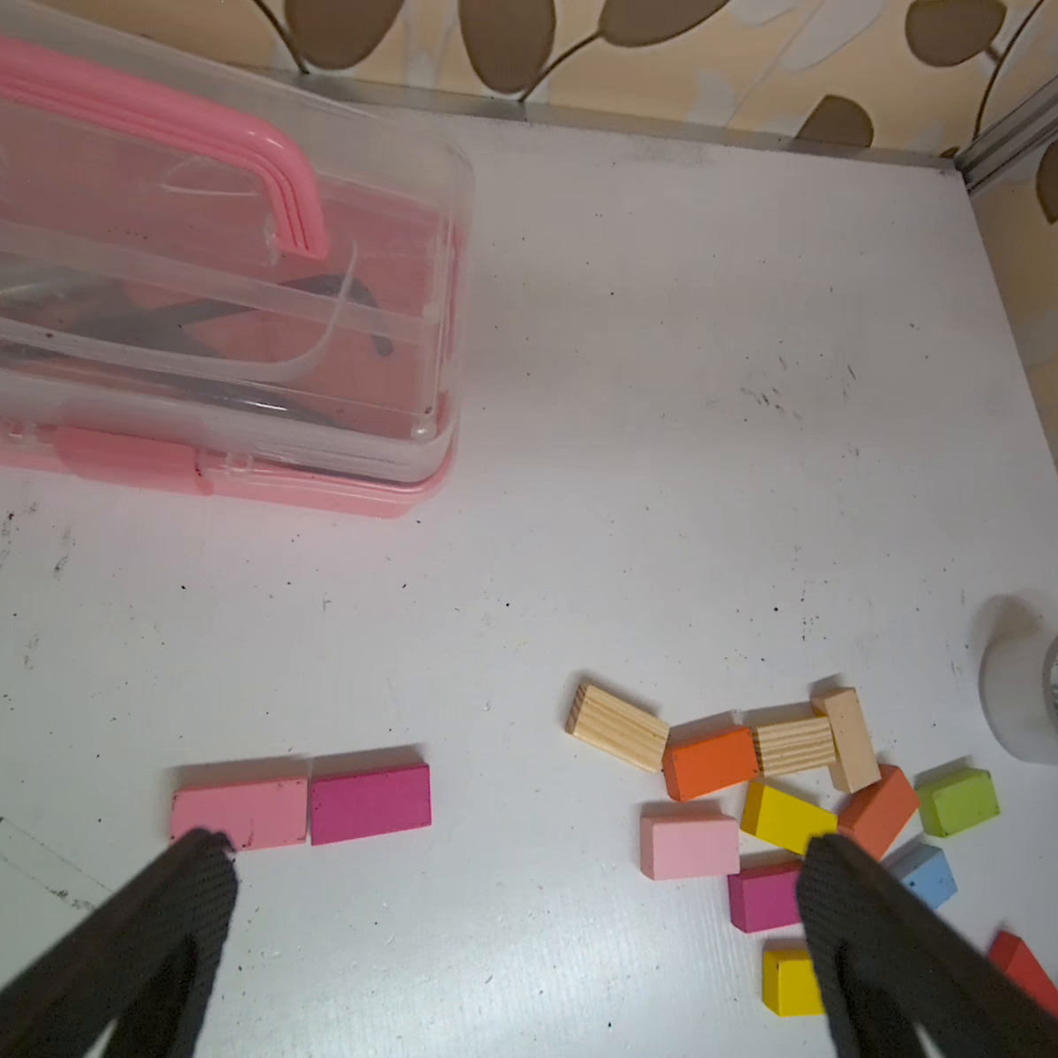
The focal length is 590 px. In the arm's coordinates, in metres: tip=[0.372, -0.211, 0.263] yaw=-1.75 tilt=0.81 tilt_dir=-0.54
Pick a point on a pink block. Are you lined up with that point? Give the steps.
Pink block: at (373, 802)
Spot straight below the gripper: (364, 755)
Offset right in the image ≈ 0.005 m
Offset up in the image ≈ -0.020 m
Image right, in the arm's axes = (cos(yaw), sin(yaw)) = (cos(-1.75), sin(-1.75)) = (-0.178, -0.984)
Image up, in the arm's axes = (-sin(yaw), cos(yaw)) = (0.984, -0.178)
Move = offset right × image right + offset up × image up = 0.005 × (-0.178, -0.984) + (-0.020) × (0.984, -0.178) = (-0.021, -0.001) m
Target = tip + move = (0.372, -0.211) + (-0.021, -0.001) = (0.351, -0.212) m
Distance to move = √((-0.021)² + (-0.001)²) = 0.021 m
Lined up (within 0.02 m)? 0.021 ≥ 0.02, so no
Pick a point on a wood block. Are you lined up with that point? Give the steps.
Wood block: at (614, 725)
Spot straight below the gripper: (364, 755)
Offset right in the image ≈ 0.142 m
Offset up in the image ≈ 0.013 m
Image right, in the arm's axes = (cos(yaw), sin(yaw)) = (cos(-1.75), sin(-1.75)) = (-0.178, -0.984)
Image up, in the arm's axes = (-sin(yaw), cos(yaw)) = (0.984, -0.178)
Move = offset right × image right + offset up × image up = 0.142 × (-0.178, -0.984) + 0.013 × (0.984, -0.178) = (-0.012, -0.142) m
Target = tip + move = (0.372, -0.211) + (-0.012, -0.142) = (0.360, -0.353) m
Distance to move = √((-0.012)² + (-0.142)²) = 0.143 m
Lined up (within 0.02 m)? 0.143 ≥ 0.02, so no
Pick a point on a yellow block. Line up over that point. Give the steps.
Yellow block: at (784, 821)
Spot straight below the gripper: (364, 755)
Offset right in the image ≈ 0.258 m
Offset up in the image ≈ -0.043 m
Image right, in the arm's axes = (cos(yaw), sin(yaw)) = (cos(-1.75), sin(-1.75)) = (-0.178, -0.984)
Image up, in the arm's axes = (-sin(yaw), cos(yaw)) = (0.984, -0.178)
Move = offset right × image right + offset up × image up = 0.258 × (-0.178, -0.984) + (-0.043) × (0.984, -0.178) = (-0.088, -0.246) m
Target = tip + move = (0.372, -0.211) + (-0.088, -0.246) = (0.284, -0.457) m
Distance to move = √((-0.088)² + (-0.246)²) = 0.261 m
Already lined up (within 0.02 m)? 0.261 ≥ 0.02, so no
